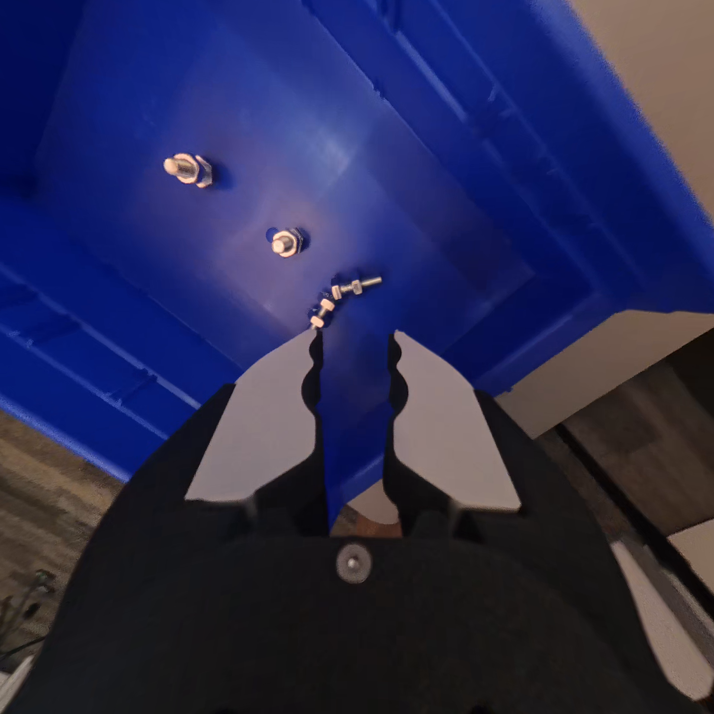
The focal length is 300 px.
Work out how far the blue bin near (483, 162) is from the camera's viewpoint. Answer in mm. 126 mm
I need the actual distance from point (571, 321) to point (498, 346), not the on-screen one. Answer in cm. 3.4 cm
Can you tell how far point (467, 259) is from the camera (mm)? 177 mm
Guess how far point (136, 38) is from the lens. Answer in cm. 15.0 cm
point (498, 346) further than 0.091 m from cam yes
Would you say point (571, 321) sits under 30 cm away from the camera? yes
